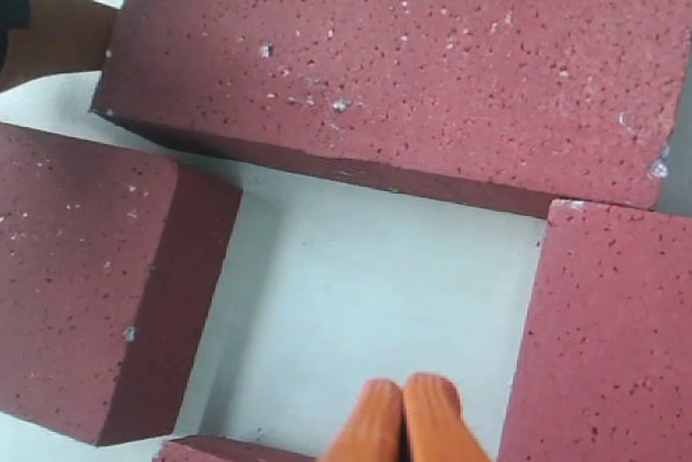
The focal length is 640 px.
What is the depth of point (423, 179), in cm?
25.0
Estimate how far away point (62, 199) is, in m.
0.28
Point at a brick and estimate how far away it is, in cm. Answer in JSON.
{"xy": [110, 236], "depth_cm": 27.3}
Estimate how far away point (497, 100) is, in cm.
23.5
